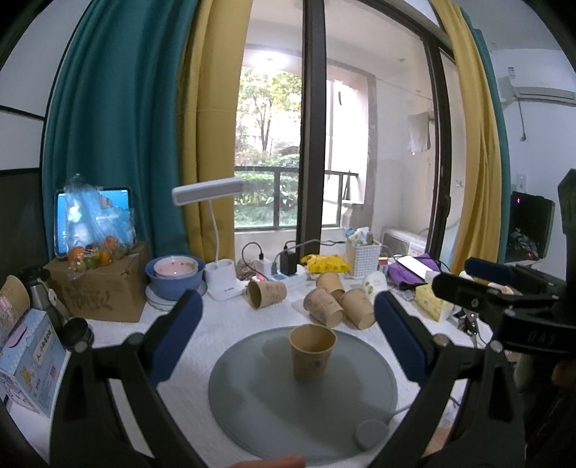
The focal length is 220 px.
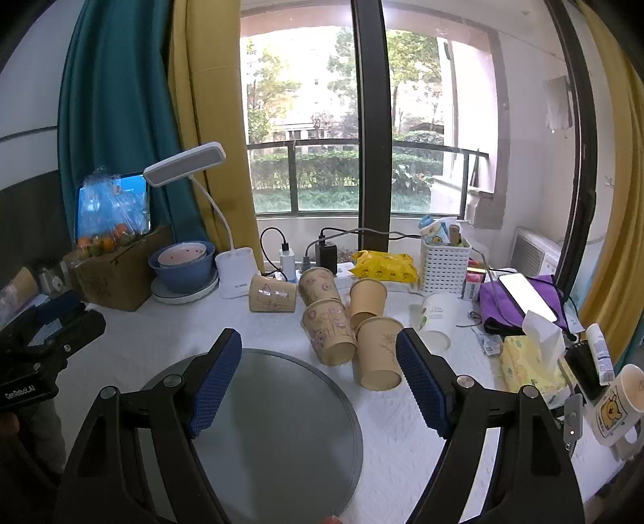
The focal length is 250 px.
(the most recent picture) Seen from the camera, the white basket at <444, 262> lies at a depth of 44.3 cm.
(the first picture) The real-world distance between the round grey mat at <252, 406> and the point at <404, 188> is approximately 117.0 cm.
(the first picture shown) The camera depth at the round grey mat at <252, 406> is 24.9 cm.
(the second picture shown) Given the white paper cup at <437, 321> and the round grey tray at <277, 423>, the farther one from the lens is the white paper cup.
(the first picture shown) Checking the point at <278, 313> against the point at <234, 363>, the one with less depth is the point at <234, 363>.
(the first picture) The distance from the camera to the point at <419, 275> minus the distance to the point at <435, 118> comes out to -31.2 cm.
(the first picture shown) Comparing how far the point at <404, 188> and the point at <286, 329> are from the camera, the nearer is the point at <286, 329>.
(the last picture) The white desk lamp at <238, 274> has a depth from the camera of 54.0 cm.
